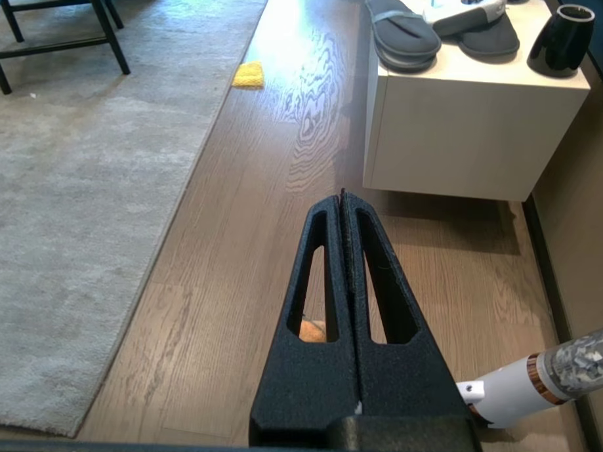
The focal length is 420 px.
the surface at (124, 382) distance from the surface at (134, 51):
129 cm
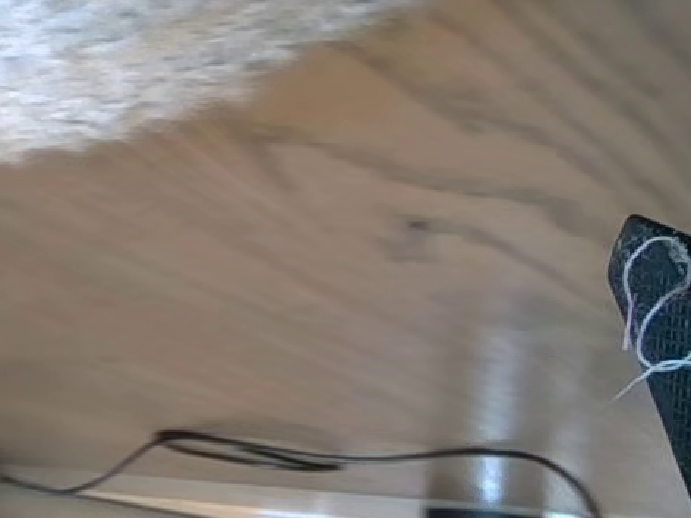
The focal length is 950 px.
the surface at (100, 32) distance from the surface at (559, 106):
12 cm
